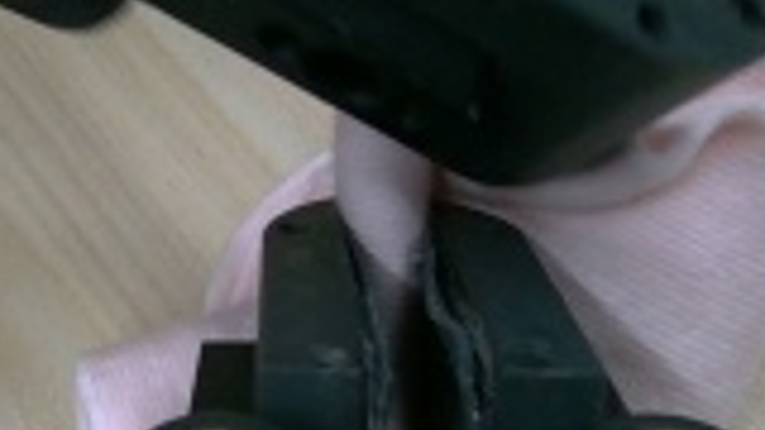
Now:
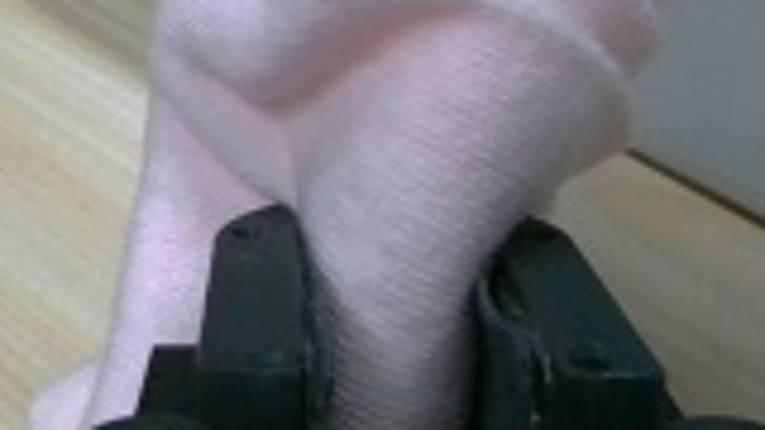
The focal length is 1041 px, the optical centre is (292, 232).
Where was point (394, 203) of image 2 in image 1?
moved
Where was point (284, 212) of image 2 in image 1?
moved
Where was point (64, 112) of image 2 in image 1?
out of view
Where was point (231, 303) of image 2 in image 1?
on the gripper
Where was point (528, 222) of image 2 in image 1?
on the gripper
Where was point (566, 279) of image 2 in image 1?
on the gripper
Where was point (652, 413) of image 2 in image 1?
on the gripper
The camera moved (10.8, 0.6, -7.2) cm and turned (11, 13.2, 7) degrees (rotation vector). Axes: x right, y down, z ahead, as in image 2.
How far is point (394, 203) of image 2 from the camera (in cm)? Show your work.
In image 1: it moved, so can't triangulate
Estimated depth ≈ 8.6 cm
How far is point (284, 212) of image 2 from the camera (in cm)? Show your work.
In image 1: it moved, so can't triangulate
Estimated depth ≈ 9.7 cm
